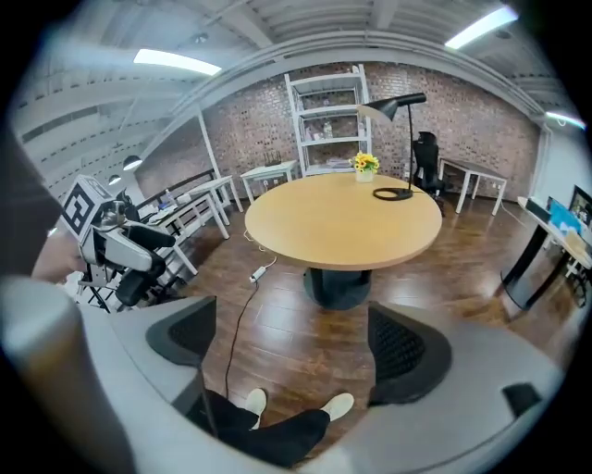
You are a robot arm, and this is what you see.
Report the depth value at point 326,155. 244.7 centimetres
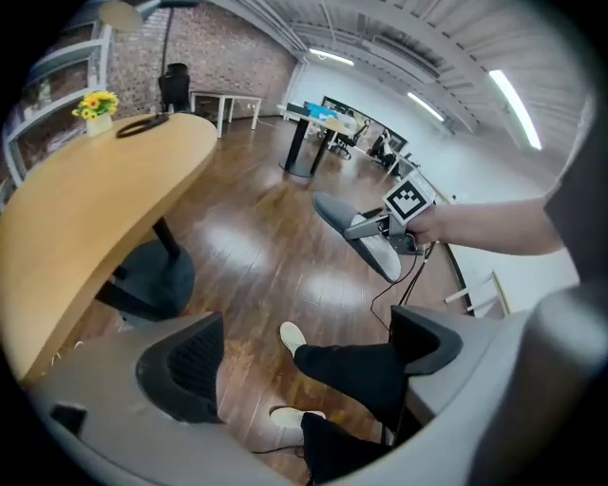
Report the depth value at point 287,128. 371.1 centimetres
